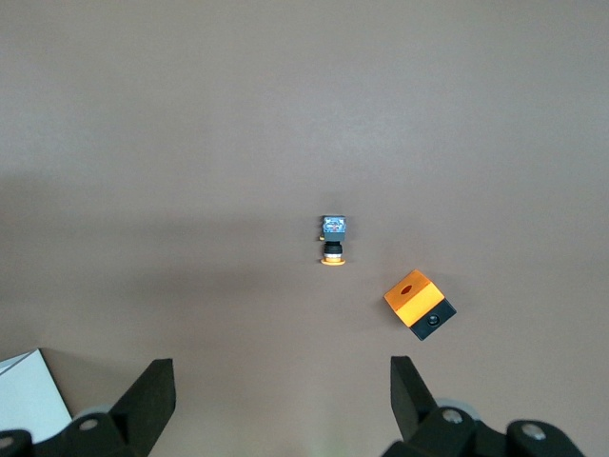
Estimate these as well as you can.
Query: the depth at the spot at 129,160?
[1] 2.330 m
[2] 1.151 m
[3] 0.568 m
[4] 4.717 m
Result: [3]
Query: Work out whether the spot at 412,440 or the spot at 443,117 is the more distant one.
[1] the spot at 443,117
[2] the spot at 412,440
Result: [1]
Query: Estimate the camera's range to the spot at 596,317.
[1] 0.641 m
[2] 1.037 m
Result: [1]
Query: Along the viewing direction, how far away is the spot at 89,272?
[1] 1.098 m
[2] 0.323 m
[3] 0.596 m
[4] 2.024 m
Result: [3]
